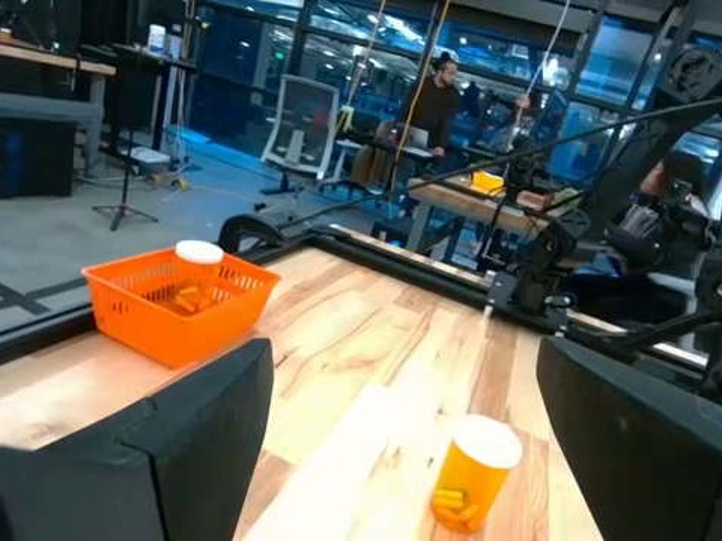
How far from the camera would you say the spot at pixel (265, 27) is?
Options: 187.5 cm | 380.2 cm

380.2 cm

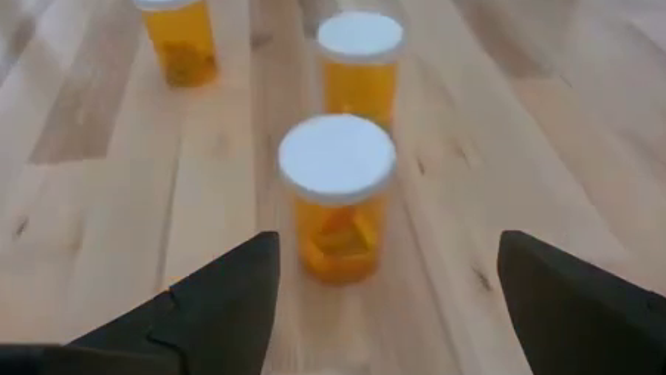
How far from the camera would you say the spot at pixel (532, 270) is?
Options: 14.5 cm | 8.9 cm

8.9 cm

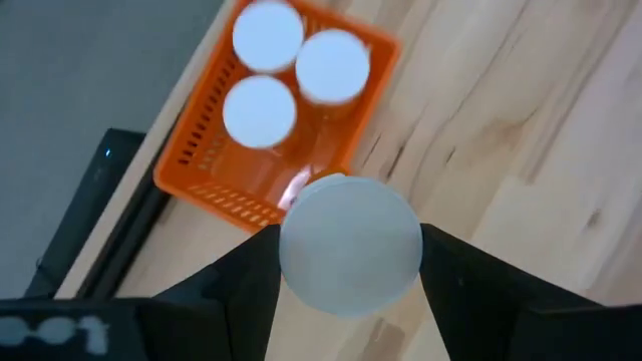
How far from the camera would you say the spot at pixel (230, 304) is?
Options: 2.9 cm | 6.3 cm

6.3 cm

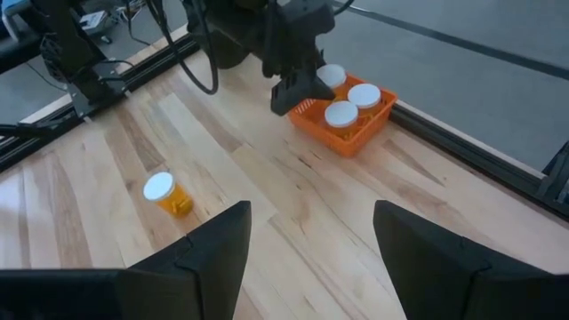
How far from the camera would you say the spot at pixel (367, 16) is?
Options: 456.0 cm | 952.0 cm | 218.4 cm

218.4 cm

